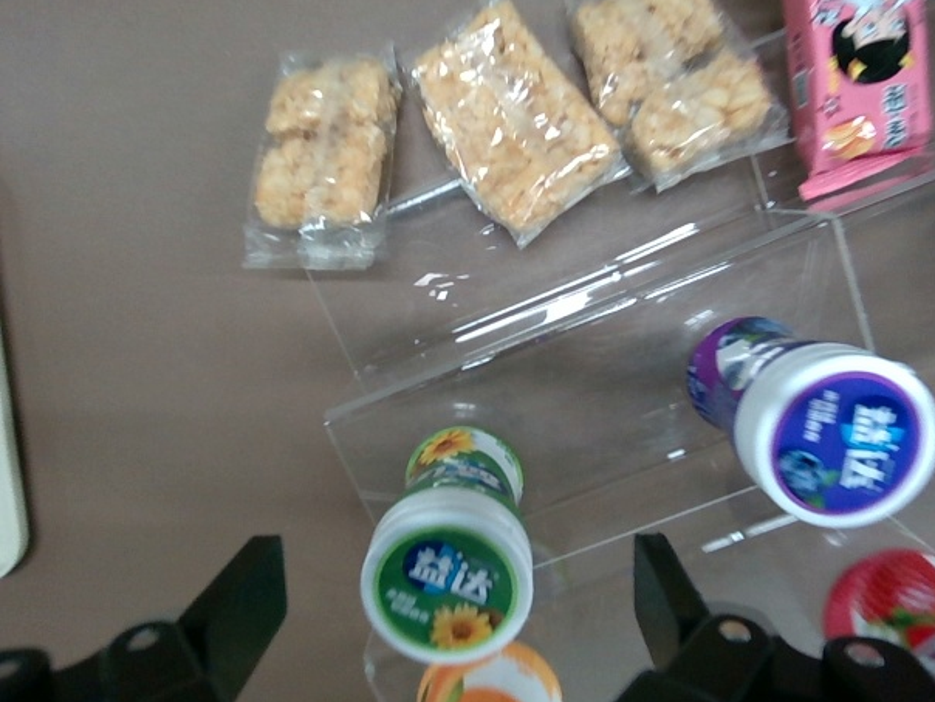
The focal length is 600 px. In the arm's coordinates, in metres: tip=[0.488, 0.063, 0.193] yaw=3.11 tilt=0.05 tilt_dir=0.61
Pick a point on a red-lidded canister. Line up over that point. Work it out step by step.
Red-lidded canister: at (915, 615)
Where the gripper would land: (501, 373)
Gap right in the image ~ 0.131 m
Gap up in the image ~ -0.036 m
Image right, in the arm's axes = (cos(yaw), sin(yaw)) = (cos(3.11), sin(3.11)) = (-1.000, 0.032)
Image up, in the arm's axes = (-sin(yaw), cos(yaw)) = (-0.032, -1.000)
Move = gap right * image right + gap up * image up = 0.131 * (-1.000, 0.032) + (-0.036) * (-0.032, -1.000) = (-0.130, 0.040) m
New position = tip + move = (0.488, 0.063) + (-0.130, 0.040) = (0.358, 0.103) m
Length of the move = sqrt((-0.130)**2 + 0.040**2) = 0.136 m
Lined up before moving (within 0.02 m)? 0.136 >= 0.02, so no
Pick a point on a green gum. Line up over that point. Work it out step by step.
Green gum: at (451, 563)
Where the gripper would land: (501, 373)
Gap right in the image ~ -0.007 m
Gap up in the image ~ -0.021 m
Image right, in the arm's axes = (cos(yaw), sin(yaw)) = (cos(3.11), sin(3.11)) = (-1.000, 0.032)
Image up, in the arm's axes = (-sin(yaw), cos(yaw)) = (-0.032, -1.000)
Move = gap right * image right + gap up * image up = -0.007 * (-1.000, 0.032) + (-0.021) * (-0.032, -1.000) = (0.008, 0.021) m
New position = tip + move = (0.488, 0.063) + (0.008, 0.021) = (0.496, 0.084) m
Length of the move = sqrt(0.008**2 + 0.021**2) = 0.022 m
Lined up before moving (within 0.02 m)? 0.022 >= 0.02, so no
